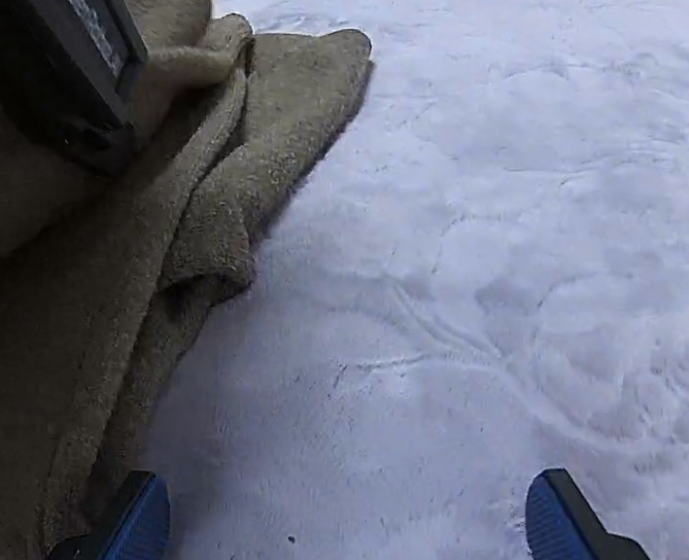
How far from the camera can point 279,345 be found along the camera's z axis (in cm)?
14.8

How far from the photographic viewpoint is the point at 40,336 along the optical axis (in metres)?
0.142

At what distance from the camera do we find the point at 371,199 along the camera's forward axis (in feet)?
0.613

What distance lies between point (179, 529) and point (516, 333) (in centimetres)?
8.9

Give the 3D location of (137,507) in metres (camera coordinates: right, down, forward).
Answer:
(-0.036, 0.039, 0.094)

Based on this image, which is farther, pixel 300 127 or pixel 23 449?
pixel 300 127

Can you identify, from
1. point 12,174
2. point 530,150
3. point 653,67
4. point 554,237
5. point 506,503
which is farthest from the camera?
point 653,67

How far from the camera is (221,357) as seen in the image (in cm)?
14.9

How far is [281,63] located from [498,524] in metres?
0.202

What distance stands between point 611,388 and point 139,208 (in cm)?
13.4

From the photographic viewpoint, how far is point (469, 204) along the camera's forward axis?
0.581 ft

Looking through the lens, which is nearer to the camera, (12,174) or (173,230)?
(12,174)

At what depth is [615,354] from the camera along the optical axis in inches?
5.08

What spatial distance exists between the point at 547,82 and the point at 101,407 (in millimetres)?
201

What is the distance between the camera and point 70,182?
0.506 feet

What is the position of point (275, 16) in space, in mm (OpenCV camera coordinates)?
(-39, -151, 315)

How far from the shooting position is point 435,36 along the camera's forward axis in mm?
263

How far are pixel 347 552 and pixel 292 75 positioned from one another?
0.610 ft

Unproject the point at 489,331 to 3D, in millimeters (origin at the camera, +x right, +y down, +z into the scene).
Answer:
(35, 12, 141)

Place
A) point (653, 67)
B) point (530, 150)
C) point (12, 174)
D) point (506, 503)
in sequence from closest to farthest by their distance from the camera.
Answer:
point (506, 503)
point (12, 174)
point (530, 150)
point (653, 67)

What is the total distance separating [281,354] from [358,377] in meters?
0.021

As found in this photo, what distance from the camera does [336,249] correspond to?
0.172m

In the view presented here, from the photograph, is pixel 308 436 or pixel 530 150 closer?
pixel 308 436
